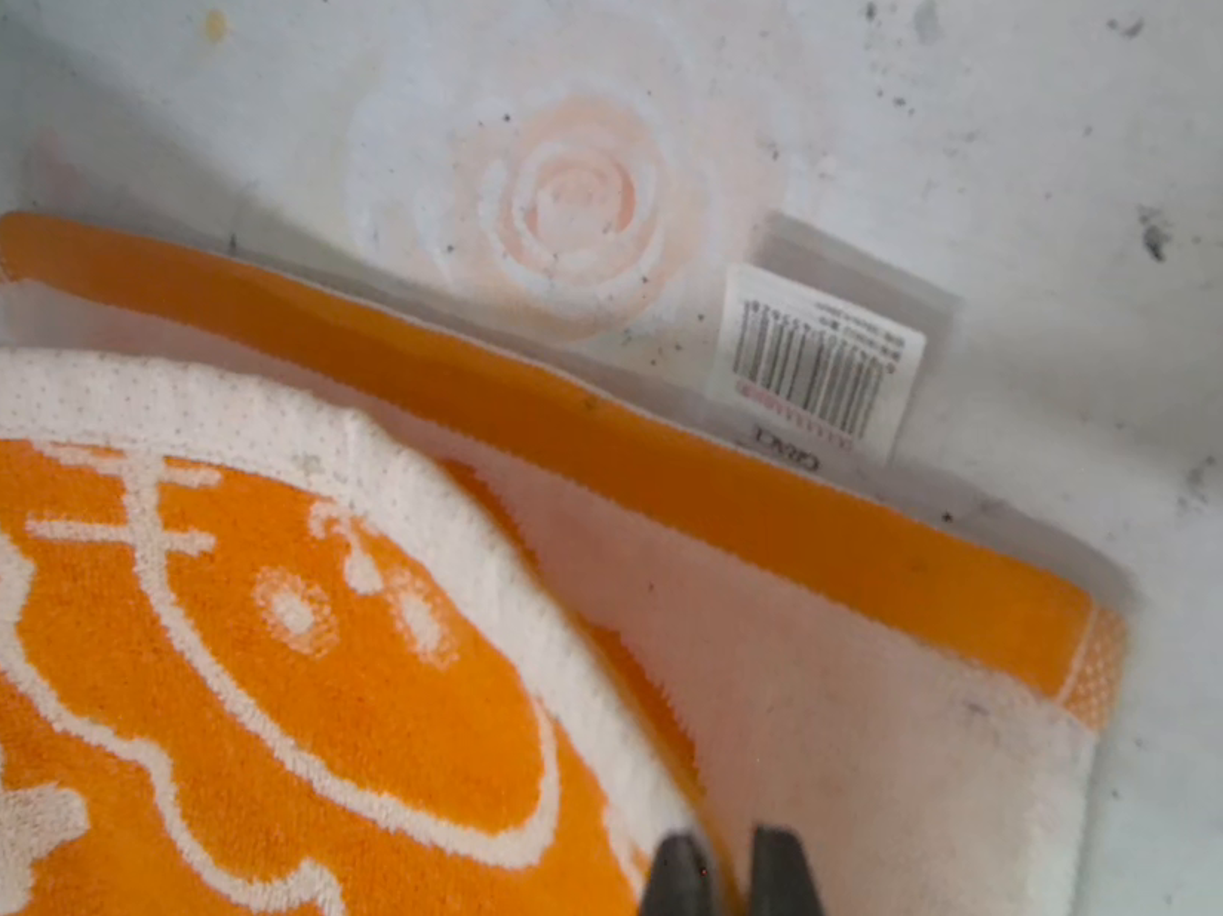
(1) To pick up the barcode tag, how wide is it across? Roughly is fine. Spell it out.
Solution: one inch
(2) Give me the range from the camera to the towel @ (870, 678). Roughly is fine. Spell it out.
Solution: six inches
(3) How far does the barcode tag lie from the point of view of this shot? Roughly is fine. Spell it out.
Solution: six inches
